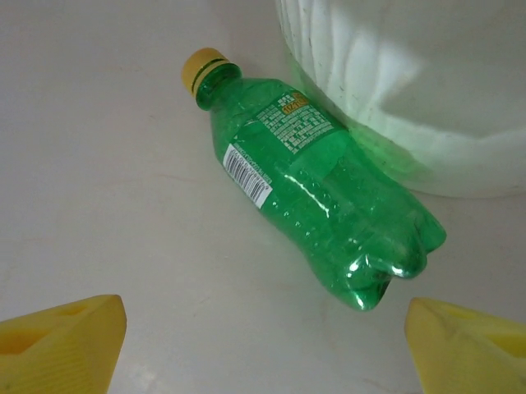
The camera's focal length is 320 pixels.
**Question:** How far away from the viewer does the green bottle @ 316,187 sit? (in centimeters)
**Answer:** 14

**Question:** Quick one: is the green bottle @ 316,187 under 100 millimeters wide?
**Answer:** yes

